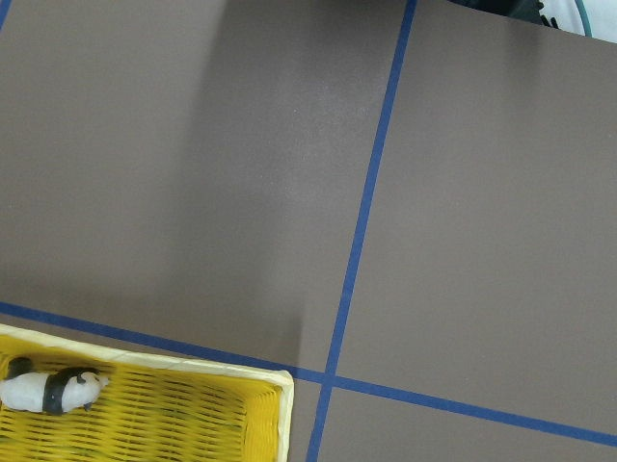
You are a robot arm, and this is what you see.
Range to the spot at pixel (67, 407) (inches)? 13.9in
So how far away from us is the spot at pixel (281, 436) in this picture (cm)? 33.2cm
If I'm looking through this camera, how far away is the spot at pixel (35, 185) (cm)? 42.5cm
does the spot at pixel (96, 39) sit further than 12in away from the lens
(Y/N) Y
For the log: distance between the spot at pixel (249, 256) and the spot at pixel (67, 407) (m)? 0.193m
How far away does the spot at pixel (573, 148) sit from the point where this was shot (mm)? 457mm
